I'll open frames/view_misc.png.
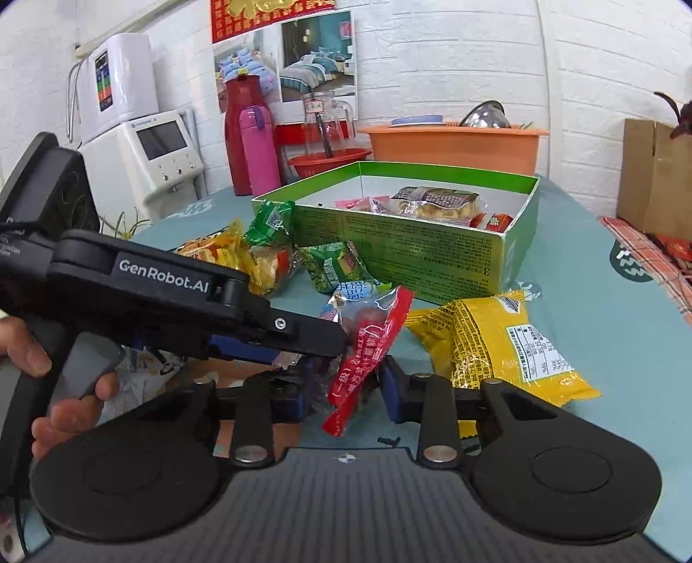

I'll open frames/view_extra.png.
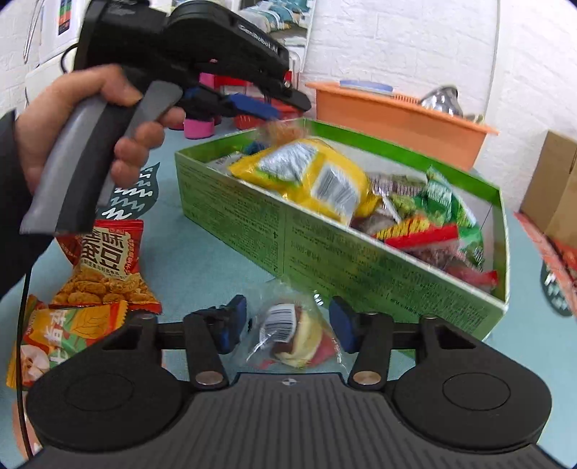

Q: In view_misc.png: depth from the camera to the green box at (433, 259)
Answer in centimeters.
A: Close to 23.1 centimetres.
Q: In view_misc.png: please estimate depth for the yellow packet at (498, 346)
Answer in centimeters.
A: Somewhere near 14.3 centimetres.
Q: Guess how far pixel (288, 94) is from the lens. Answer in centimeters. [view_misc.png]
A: It's roughly 68.1 centimetres from the lens.
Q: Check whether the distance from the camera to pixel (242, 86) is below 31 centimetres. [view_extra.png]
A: Nope
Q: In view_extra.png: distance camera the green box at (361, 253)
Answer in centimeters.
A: 13.7 centimetres or so.
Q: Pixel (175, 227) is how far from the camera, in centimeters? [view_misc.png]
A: Looks like 57.0 centimetres.
